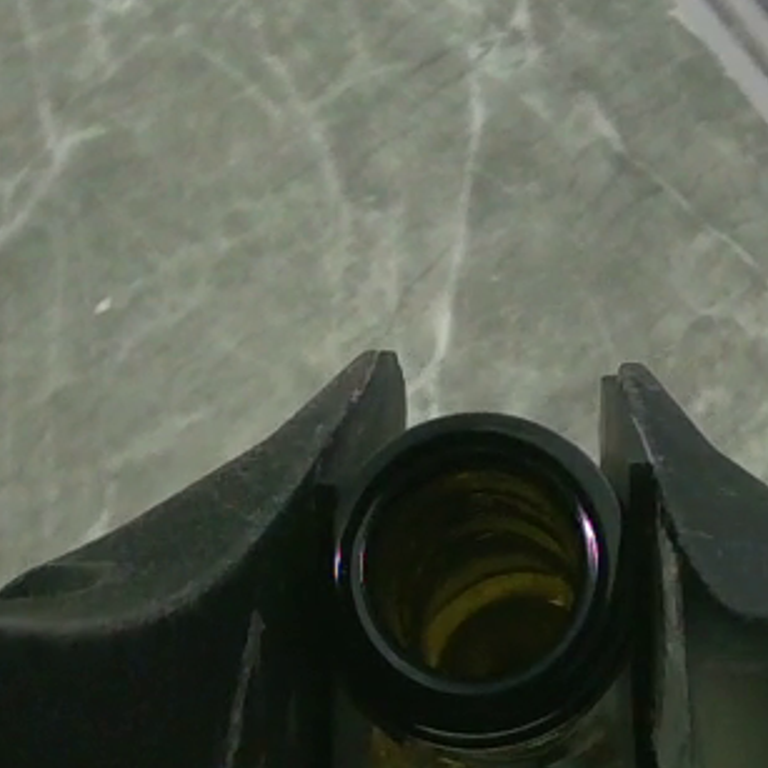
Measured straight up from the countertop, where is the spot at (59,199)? 0.0 inches
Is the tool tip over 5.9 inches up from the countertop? yep
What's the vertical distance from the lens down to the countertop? 15.2 inches
